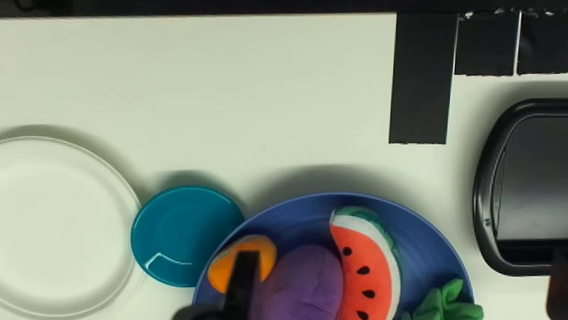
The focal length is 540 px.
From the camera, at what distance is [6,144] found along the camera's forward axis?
0.451 meters

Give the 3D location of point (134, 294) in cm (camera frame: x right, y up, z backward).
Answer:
(-13.8, -12.4, -48.9)

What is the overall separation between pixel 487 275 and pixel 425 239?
81mm

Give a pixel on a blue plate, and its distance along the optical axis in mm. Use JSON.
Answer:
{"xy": [428, 251], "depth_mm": 473}

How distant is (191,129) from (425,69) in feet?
0.664

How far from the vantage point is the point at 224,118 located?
46.1 centimetres

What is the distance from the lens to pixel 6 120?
460 millimetres

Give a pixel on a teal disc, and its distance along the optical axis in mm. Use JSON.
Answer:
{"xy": [184, 233], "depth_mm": 471}

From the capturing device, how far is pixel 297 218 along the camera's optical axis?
471 mm

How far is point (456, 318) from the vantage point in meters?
0.446

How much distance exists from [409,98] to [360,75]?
4.6 cm

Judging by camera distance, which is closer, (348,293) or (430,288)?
(348,293)

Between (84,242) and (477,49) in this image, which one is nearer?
(477,49)

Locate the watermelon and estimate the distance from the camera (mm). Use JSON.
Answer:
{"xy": [359, 288], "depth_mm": 439}

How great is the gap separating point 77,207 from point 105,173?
0.046 metres

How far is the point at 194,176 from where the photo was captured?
0.471 m

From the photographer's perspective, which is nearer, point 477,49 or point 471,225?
point 477,49

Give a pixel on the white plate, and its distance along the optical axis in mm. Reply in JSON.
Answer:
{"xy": [42, 229], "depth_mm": 478}

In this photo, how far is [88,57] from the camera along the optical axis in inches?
17.73

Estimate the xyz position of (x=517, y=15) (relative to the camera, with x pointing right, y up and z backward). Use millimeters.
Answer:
(191, 118, -443)

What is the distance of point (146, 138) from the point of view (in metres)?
0.464
